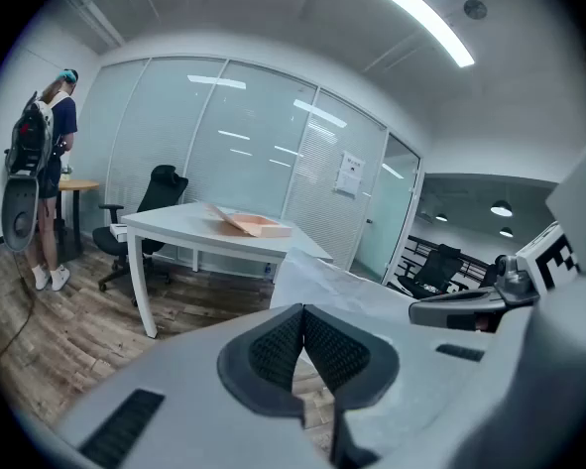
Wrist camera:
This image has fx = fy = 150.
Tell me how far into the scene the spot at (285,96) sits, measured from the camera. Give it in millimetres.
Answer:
1278 millimetres.
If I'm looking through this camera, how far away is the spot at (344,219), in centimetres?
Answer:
181.5 centimetres.
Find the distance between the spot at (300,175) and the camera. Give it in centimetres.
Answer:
155.2 centimetres.
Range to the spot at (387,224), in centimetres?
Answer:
216.1 centimetres.
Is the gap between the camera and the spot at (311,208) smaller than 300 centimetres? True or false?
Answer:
True.
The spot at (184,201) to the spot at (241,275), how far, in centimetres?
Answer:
101.0 centimetres.
